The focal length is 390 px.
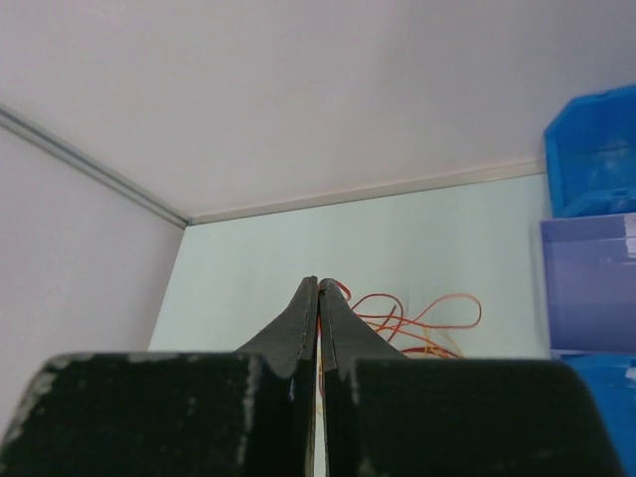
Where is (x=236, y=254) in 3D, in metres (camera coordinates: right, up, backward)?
(-0.191, -0.031, -0.858)

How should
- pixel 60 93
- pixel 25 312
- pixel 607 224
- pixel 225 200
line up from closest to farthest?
pixel 607 224, pixel 60 93, pixel 25 312, pixel 225 200

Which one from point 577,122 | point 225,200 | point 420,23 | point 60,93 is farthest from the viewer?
point 225,200

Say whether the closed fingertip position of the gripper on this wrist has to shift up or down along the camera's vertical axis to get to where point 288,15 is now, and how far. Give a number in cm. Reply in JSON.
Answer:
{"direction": "up", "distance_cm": 27.9}

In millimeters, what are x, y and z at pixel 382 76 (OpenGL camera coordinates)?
(78, 216, -507)

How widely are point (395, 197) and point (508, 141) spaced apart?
0.683 ft

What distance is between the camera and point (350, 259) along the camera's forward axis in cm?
70.1

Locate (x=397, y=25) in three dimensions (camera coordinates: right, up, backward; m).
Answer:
(0.085, 0.246, -0.440)

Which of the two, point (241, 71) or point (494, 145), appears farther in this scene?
point (494, 145)

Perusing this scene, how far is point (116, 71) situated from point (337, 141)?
0.35m

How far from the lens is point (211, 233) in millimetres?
932

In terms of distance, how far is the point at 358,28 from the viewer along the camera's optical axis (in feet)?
1.48

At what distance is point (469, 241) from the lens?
0.60 m

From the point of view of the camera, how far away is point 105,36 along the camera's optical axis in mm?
513

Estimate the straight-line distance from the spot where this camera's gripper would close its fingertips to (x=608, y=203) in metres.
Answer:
0.44

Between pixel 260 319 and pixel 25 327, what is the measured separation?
1.420 feet

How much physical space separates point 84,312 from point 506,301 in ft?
2.62

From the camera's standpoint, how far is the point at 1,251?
0.69m

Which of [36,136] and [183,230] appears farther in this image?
[183,230]

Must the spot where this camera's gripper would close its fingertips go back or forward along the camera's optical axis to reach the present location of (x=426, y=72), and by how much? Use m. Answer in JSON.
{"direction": "forward", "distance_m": 0.341}

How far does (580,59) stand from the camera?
0.44 metres

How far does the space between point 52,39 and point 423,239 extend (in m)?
0.62

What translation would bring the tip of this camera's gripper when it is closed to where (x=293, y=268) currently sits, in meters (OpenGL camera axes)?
(-0.055, -0.037, -0.609)

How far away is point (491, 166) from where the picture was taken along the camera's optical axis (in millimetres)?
639

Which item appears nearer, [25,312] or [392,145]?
[392,145]

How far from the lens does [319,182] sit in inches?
30.05

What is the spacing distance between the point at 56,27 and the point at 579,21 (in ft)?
2.10
